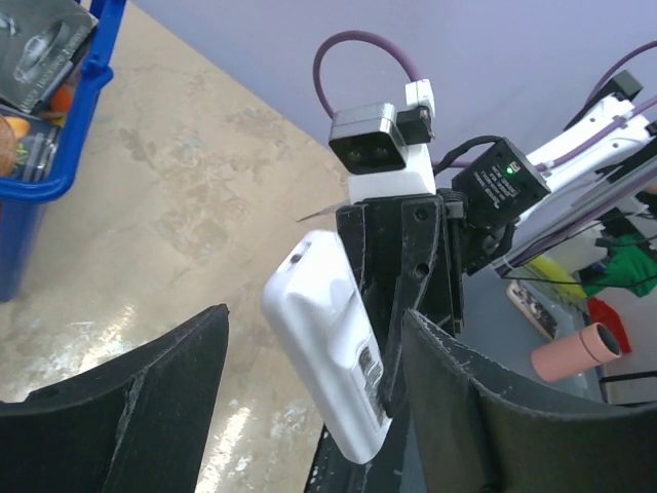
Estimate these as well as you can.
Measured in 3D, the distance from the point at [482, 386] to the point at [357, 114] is 7.8 in.
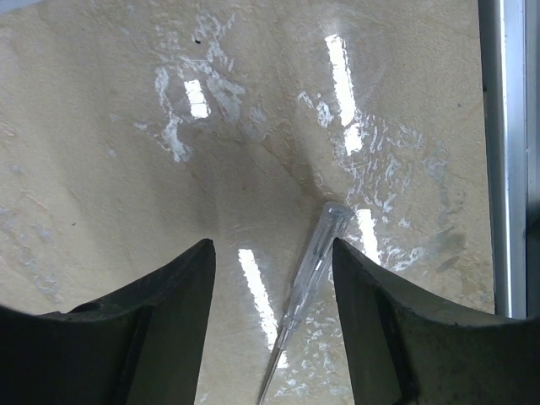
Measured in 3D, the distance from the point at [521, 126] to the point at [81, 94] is 7.5 in.
